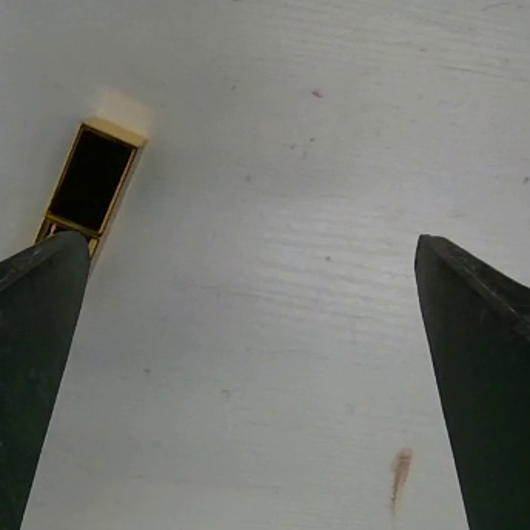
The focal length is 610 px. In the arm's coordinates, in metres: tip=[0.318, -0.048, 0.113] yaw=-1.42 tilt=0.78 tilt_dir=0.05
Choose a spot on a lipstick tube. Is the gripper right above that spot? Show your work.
Lipstick tube: pixel (93, 182)
Where the gripper would land: (236, 194)
Offset right in the image ≈ -0.054 m
Offset up in the image ≈ 0.007 m
Image right, in the arm's axes = (cos(yaw), sin(yaw)) = (cos(-1.42), sin(-1.42)) = (0.150, -0.989)
Image up, in the arm's axes = (-sin(yaw), cos(yaw)) = (0.989, 0.150)
Move = offset right · image right + offset up · image up = -0.054 · (0.150, -0.989) + 0.007 · (0.989, 0.150) = (-0.001, 0.054) m
Target = tip + move = (0.318, -0.048) + (-0.001, 0.054) = (0.317, 0.006) m
Length of the move = √((-0.001)² + 0.054²) = 0.054 m
Lined up (within 0.02 m)? 0.054 ≥ 0.02, so no
